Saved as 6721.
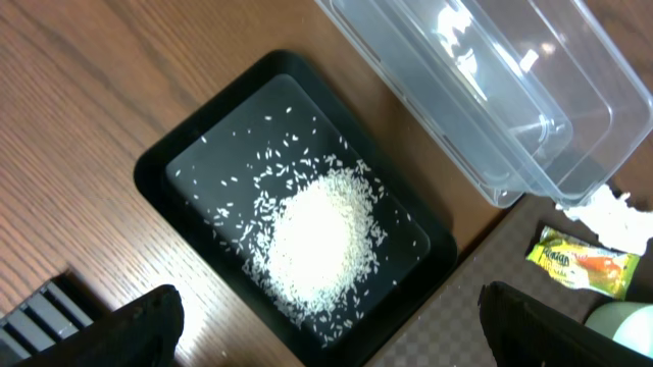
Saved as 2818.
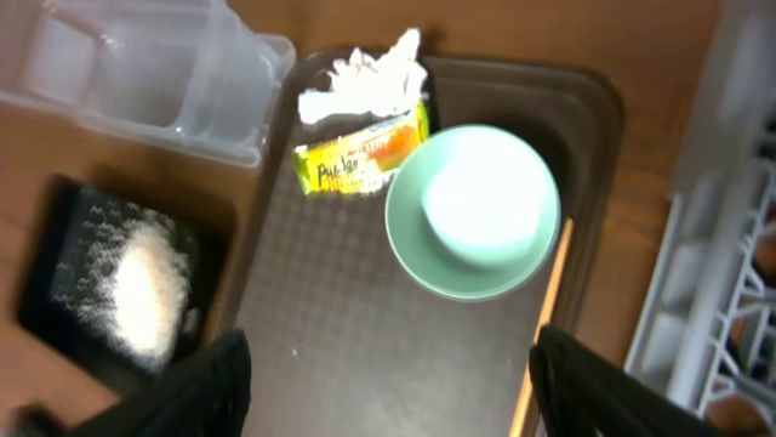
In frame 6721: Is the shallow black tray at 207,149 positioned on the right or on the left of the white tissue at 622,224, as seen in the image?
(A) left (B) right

A

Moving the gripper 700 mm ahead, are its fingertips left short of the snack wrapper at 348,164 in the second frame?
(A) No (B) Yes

A

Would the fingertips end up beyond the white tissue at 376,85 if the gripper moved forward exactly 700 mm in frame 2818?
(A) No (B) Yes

B

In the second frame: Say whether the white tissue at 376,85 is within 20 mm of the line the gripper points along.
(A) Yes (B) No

B

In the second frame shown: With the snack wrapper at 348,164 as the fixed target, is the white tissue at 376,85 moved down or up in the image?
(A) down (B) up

A

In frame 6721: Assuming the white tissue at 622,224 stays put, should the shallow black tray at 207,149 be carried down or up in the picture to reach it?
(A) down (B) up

A

